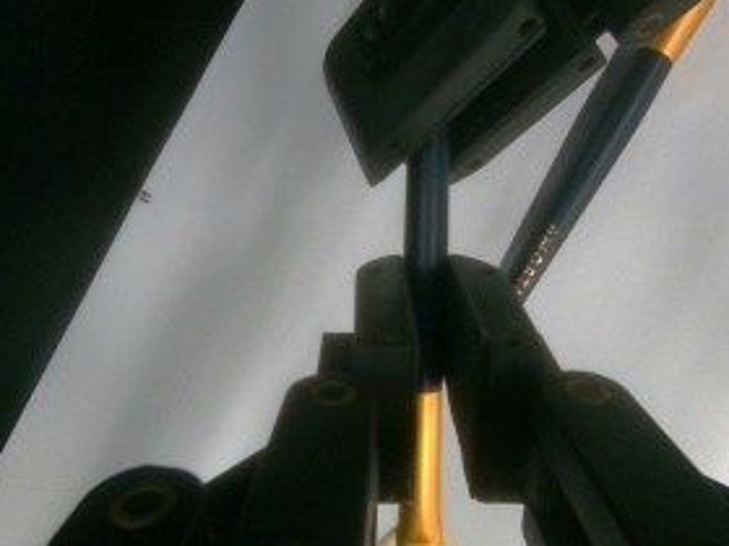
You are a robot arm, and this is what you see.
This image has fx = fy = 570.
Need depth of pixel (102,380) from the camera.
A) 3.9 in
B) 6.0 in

B

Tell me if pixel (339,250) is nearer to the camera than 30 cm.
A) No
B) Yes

B

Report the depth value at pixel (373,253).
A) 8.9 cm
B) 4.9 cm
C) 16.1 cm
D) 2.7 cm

C

